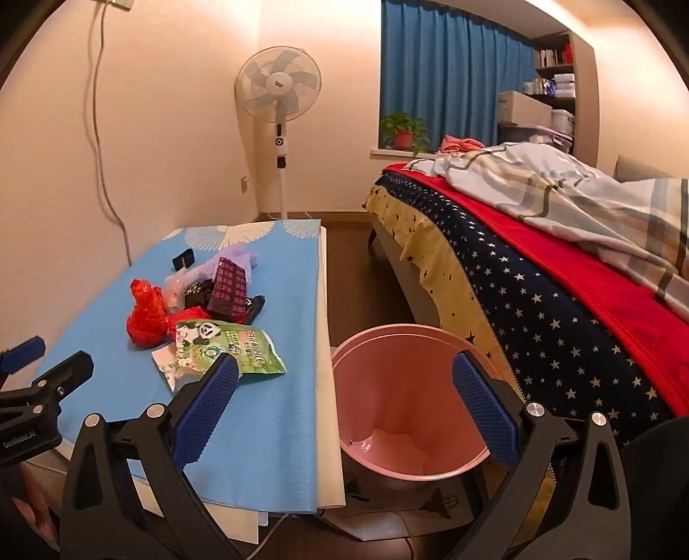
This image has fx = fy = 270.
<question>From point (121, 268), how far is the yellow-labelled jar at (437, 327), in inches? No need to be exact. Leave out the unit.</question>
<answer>Not in frame.</answer>
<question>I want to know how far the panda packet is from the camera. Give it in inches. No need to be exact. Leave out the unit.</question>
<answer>11</answer>
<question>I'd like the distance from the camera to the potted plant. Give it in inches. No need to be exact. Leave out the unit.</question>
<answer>64</answer>
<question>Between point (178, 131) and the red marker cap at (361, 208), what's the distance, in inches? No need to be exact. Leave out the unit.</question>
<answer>Not visible.</answer>
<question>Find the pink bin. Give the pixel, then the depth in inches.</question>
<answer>(409, 400), 18 inches</answer>
